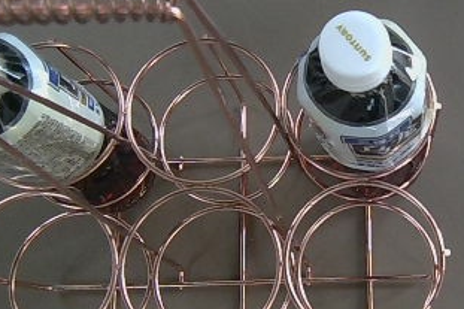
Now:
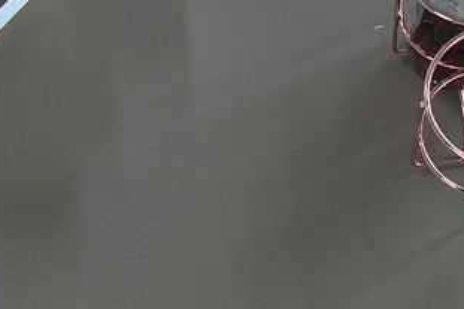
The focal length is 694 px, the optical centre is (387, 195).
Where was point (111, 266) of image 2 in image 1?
out of view
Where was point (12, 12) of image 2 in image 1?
out of view
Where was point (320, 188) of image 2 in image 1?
out of view
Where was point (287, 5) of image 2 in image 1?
out of view
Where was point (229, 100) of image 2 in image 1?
out of view
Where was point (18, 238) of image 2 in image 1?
out of view
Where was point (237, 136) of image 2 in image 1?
out of view
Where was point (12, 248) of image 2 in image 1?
out of view
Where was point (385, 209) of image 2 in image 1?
out of view
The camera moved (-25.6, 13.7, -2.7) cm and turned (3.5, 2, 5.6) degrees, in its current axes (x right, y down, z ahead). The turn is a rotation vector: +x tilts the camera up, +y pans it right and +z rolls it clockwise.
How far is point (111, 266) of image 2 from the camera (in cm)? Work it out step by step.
In image 1: out of view, so can't triangulate
Depth ≈ 47.0 cm
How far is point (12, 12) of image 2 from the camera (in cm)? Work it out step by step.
In image 1: out of view, so can't triangulate
Depth ≈ 52.1 cm
